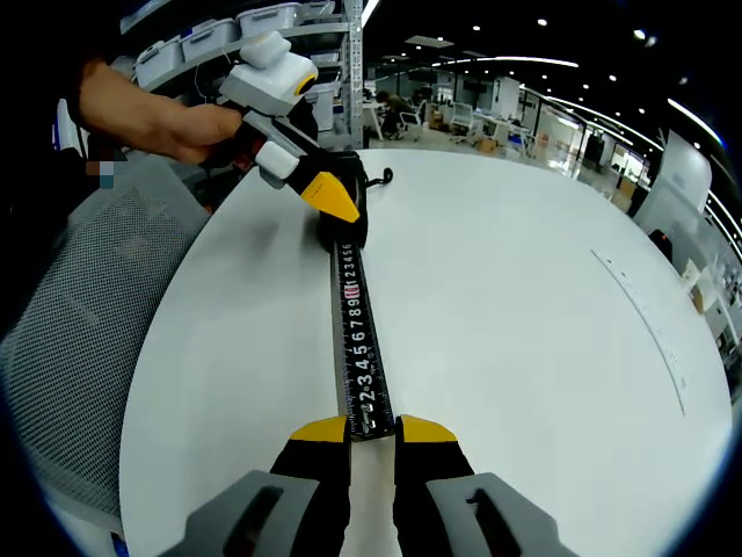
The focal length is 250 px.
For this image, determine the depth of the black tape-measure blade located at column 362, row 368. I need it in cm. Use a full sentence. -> From where the picture was taken, the black tape-measure blade located at column 362, row 368 is about 13.1 cm away.
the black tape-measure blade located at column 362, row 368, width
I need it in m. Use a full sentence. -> The span of the black tape-measure blade located at column 362, row 368 from edge to edge is 0.022 m.
